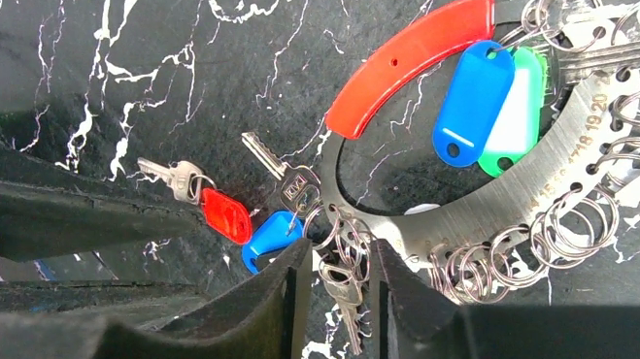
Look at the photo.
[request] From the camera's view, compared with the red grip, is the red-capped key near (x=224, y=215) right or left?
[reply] Left.
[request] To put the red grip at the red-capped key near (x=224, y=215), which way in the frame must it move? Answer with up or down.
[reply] Down.
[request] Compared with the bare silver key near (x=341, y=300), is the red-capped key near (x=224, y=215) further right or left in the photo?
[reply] Left.
